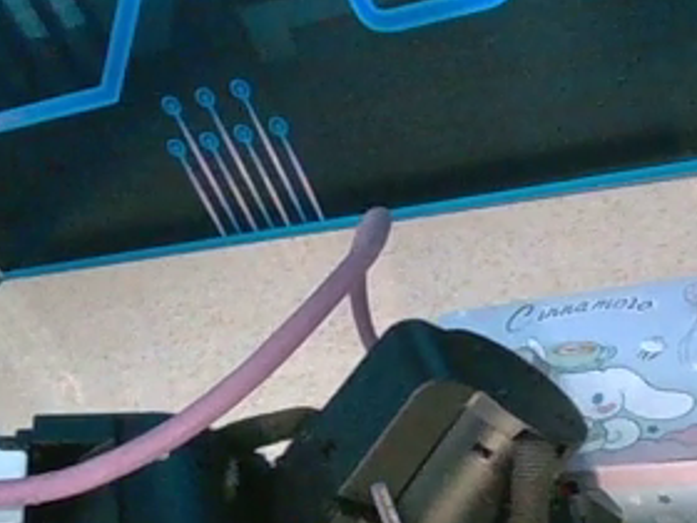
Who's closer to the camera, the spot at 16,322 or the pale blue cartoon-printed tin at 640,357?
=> the pale blue cartoon-printed tin at 640,357
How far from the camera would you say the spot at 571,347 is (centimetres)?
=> 49.2 centimetres
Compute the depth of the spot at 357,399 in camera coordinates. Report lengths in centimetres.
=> 29.8 centimetres
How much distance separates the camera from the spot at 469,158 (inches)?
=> 32.4 inches
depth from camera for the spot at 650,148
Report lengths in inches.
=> 29.8 inches
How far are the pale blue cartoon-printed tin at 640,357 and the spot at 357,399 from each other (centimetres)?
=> 21.9 centimetres
